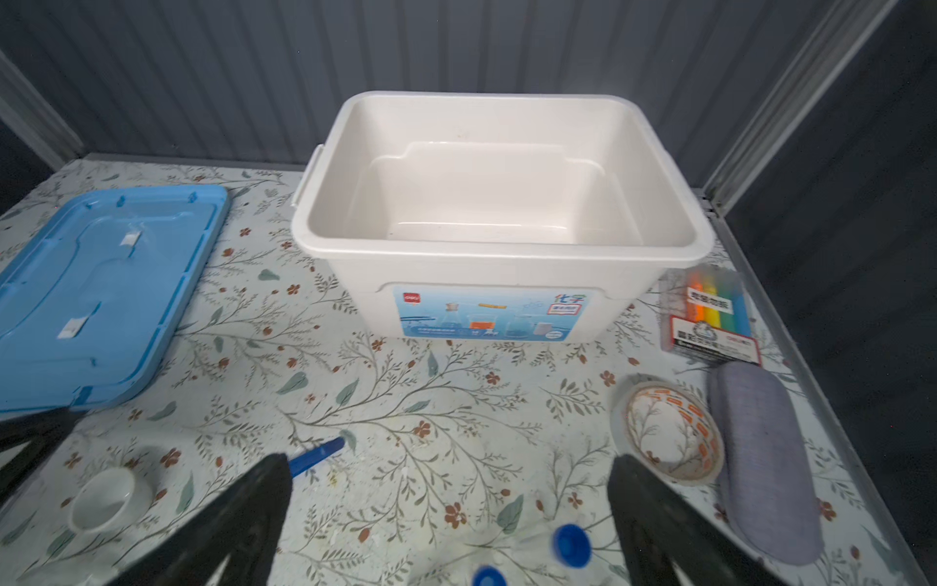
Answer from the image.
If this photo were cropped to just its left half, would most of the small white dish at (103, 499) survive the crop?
Yes.
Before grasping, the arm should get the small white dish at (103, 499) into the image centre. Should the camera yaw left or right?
Left.
